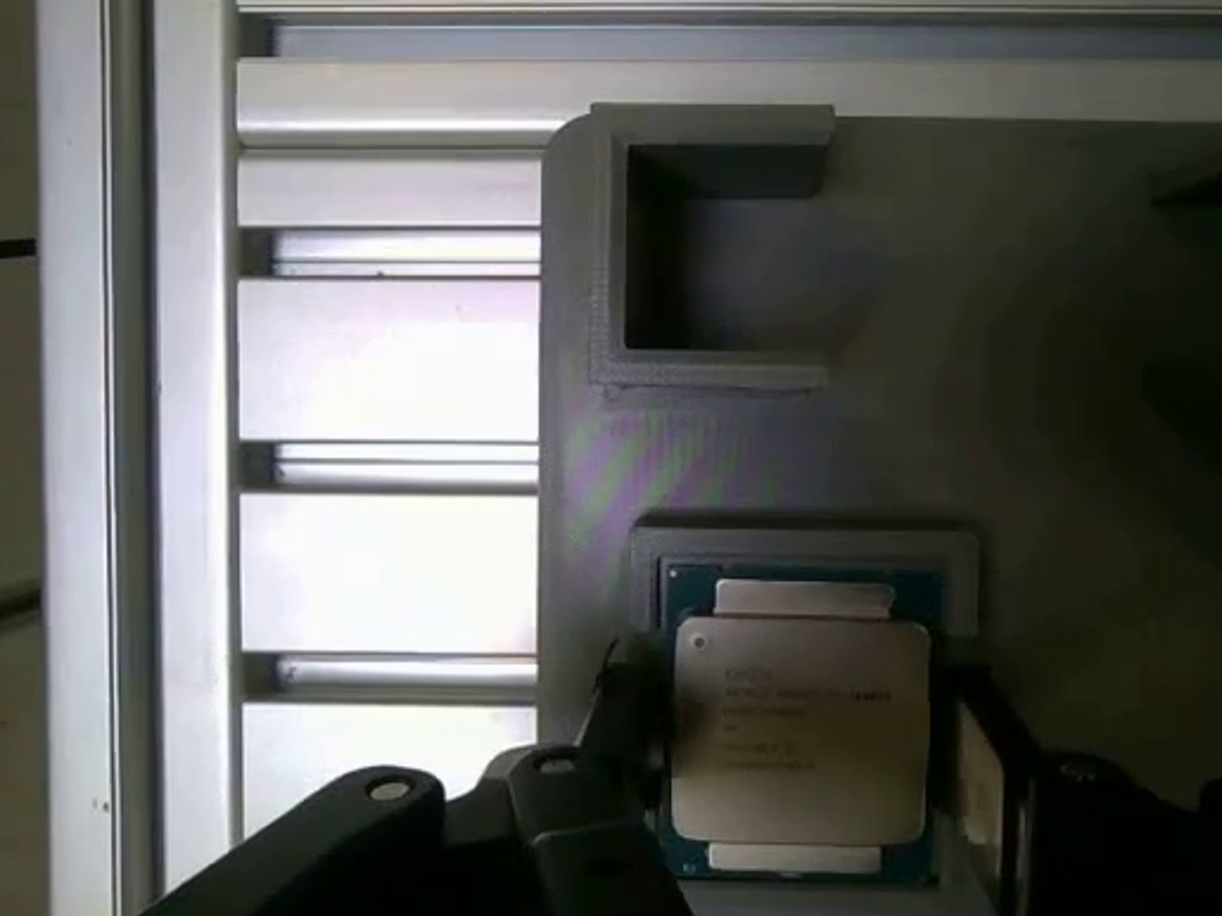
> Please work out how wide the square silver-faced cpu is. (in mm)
42
